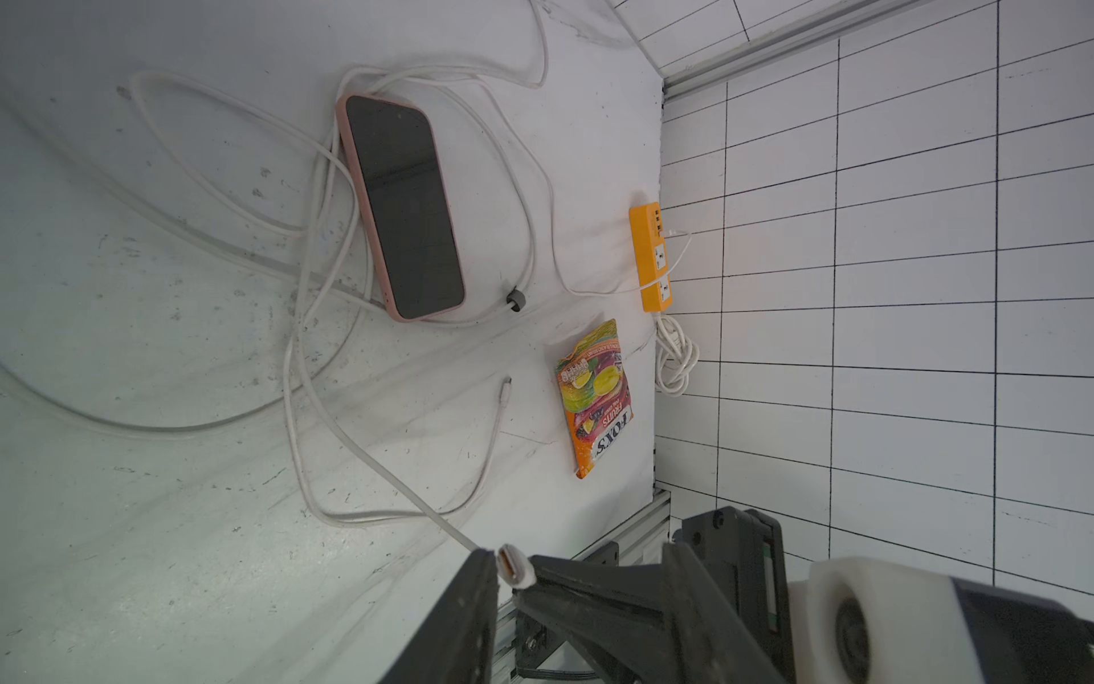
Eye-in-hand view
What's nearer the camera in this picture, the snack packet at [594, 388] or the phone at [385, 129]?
The phone, it seems.
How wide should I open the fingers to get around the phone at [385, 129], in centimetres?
roughly 6.8 cm
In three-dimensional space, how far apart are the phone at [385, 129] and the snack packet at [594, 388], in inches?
13.0 in
